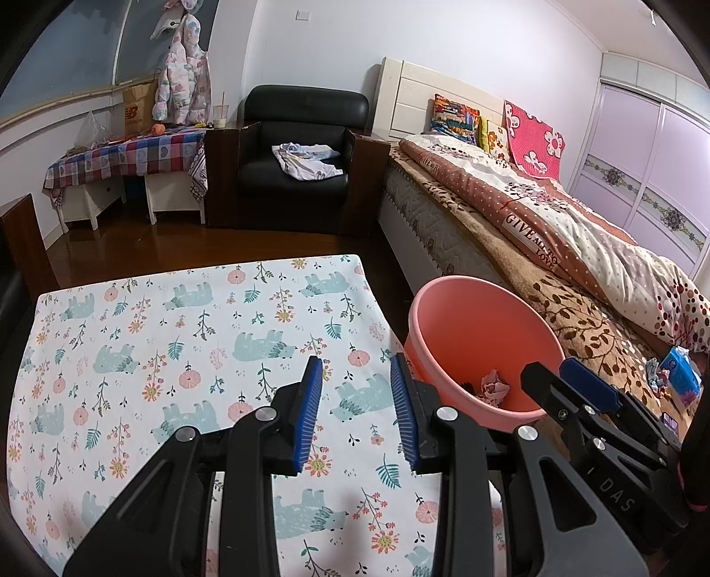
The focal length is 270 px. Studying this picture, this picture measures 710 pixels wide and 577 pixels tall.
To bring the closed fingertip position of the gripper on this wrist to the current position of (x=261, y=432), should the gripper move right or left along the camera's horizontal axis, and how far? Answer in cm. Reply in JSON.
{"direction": "left", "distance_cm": 2.7}

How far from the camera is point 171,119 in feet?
3.696

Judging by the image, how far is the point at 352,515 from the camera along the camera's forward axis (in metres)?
0.154

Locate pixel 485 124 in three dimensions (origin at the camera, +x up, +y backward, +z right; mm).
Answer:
(1233, -1559, 949)

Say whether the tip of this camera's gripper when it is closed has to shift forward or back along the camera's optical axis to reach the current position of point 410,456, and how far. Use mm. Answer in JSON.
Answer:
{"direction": "back", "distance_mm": 58}

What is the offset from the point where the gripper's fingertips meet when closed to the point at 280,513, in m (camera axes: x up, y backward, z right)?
(-0.127, -0.016, -0.056)

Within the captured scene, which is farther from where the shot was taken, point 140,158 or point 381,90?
point 381,90

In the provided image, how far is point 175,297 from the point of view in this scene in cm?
28.4

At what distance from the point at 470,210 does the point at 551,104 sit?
222.3 cm

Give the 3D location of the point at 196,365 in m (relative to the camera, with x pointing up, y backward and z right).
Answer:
(-0.071, -0.228, -0.157)

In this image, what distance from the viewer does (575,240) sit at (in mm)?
466

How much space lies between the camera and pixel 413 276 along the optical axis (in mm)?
1007

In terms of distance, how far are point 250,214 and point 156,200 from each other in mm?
621

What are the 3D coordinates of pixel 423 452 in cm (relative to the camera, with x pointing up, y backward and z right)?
(-4.5, -6.6, 1.9)

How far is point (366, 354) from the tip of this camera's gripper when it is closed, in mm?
155

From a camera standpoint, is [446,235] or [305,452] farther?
[446,235]

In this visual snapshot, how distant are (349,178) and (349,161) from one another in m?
0.085

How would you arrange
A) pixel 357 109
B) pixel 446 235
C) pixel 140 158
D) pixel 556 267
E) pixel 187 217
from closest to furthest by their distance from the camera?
pixel 556 267, pixel 446 235, pixel 140 158, pixel 187 217, pixel 357 109

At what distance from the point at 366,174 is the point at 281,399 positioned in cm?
130.8

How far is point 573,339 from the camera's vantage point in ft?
1.186

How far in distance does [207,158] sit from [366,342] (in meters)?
1.256

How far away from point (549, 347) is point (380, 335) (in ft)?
0.797

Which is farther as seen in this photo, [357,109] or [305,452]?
[357,109]

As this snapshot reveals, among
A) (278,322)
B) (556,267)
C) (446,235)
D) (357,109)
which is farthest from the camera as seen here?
(357,109)

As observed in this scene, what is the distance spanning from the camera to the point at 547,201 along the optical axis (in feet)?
1.992

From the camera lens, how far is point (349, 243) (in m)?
1.395

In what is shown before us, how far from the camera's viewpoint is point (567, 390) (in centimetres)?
10.1
